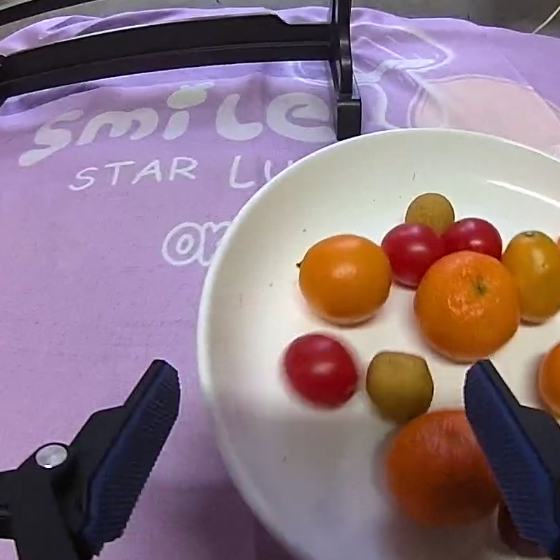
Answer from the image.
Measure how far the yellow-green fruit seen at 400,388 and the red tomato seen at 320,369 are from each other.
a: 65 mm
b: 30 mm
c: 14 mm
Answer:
b
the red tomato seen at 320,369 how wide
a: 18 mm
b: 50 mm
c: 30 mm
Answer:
c
